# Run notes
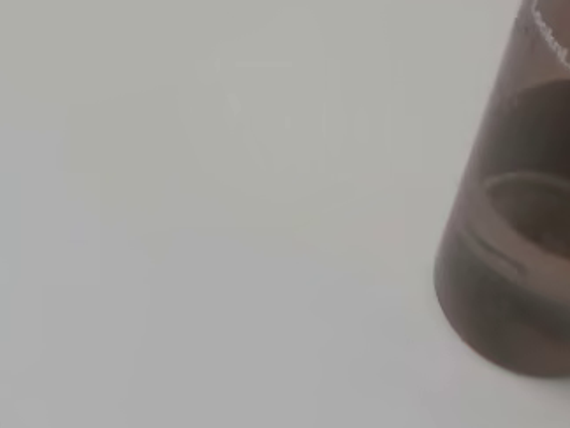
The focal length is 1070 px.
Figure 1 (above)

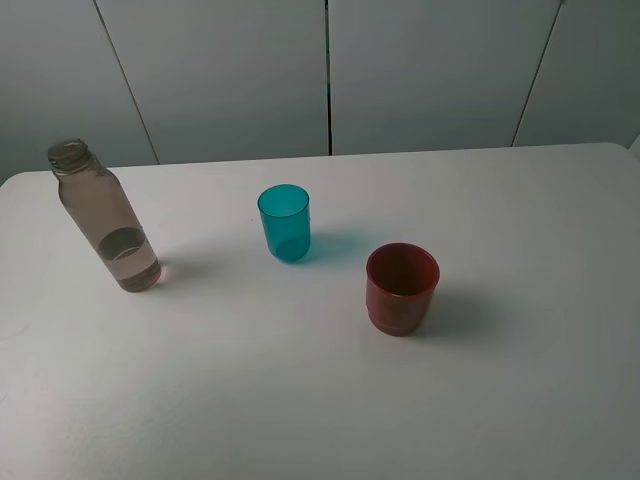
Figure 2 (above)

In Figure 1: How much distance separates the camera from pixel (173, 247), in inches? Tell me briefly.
13.5 in, roughly.
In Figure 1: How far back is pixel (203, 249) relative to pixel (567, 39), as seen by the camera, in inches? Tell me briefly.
Close to 4.6 in.
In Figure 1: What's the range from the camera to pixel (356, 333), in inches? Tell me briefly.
Roughly 13.0 in from the viewpoint.
